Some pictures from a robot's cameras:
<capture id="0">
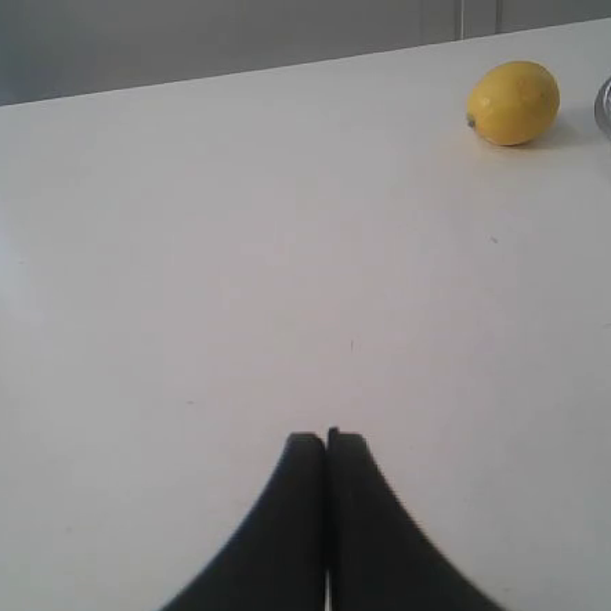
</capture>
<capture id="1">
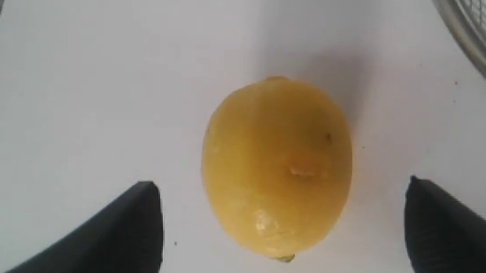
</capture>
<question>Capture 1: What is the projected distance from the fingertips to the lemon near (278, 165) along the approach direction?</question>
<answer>Approx. 30mm.</answer>
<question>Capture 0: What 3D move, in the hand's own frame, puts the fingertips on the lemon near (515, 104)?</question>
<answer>Right: 132mm; up: 34mm; forward: 379mm.</answer>
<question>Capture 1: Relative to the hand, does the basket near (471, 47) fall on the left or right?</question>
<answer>Right.</answer>
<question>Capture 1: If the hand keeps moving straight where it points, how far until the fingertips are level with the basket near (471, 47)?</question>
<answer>Approx. 20mm.</answer>
